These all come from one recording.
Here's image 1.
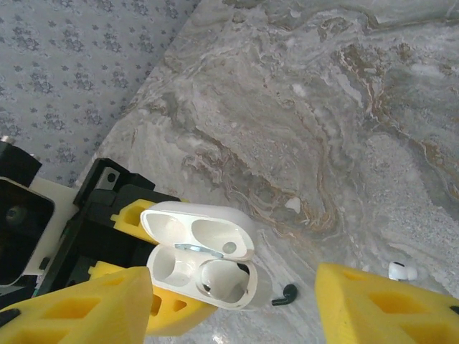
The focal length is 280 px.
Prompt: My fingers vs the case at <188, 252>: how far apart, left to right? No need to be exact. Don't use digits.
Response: Left by twenty millimetres.

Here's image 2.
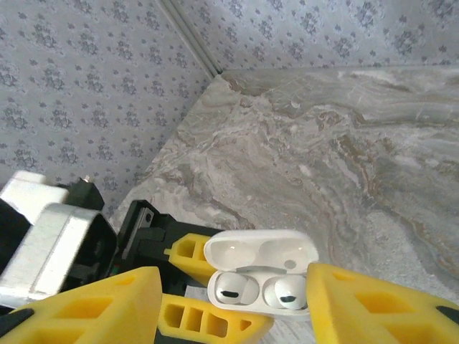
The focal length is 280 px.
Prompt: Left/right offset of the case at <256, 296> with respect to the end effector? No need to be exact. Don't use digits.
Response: Right by twelve millimetres.

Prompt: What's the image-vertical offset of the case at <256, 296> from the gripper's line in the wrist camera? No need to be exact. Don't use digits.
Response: Down by forty-five millimetres.

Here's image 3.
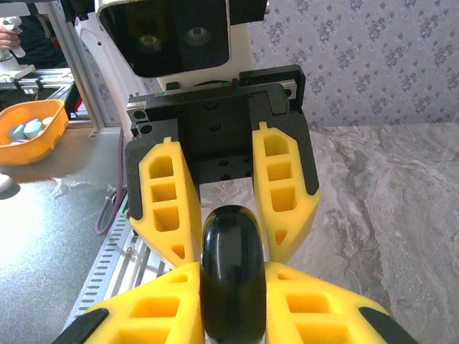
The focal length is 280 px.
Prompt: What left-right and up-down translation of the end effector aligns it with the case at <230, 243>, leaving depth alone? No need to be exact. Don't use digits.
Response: Left by one millimetre, then up by sixteen millimetres.

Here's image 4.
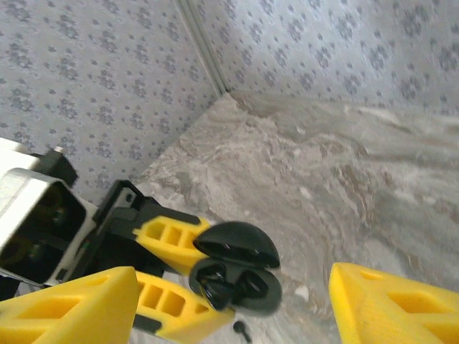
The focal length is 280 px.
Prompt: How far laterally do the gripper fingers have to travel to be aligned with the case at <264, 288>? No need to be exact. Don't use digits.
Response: Right by sixteen millimetres.

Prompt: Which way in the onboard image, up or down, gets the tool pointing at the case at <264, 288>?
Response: Down.

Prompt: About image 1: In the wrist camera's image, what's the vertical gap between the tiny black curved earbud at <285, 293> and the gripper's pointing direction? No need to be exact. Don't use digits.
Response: Down by one hundred seventy-two millimetres.

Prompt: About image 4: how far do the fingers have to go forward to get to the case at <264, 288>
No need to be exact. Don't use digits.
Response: Thirty-four millimetres.

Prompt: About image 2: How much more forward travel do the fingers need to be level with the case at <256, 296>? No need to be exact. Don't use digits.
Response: Thirty-two millimetres.

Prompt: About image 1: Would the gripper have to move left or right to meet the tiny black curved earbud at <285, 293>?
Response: Right.

